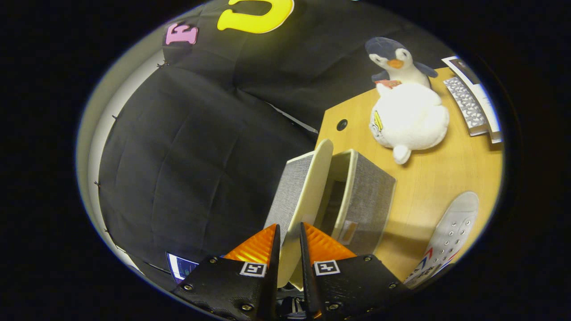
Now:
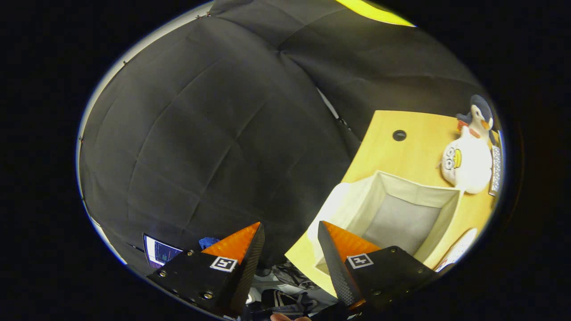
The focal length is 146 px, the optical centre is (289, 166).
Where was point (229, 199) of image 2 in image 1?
[231, 218]
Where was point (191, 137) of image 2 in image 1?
[189, 173]
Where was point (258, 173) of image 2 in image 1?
[250, 192]
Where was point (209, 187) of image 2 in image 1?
[213, 211]
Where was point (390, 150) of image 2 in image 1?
[336, 141]
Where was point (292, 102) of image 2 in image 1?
[260, 128]
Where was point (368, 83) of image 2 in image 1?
[306, 91]
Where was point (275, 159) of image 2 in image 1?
[260, 178]
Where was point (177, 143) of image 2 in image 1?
[180, 179]
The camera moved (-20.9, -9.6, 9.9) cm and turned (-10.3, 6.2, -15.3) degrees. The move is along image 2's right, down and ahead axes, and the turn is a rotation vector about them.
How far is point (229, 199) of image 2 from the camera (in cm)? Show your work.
In image 1: (231, 218)
Lens distortion: too large to triangulate
Depth by eye: about 75.6 cm
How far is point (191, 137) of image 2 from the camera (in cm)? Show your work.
In image 1: (189, 173)
Lens distortion: too large to triangulate
Depth by eye: about 60.3 cm
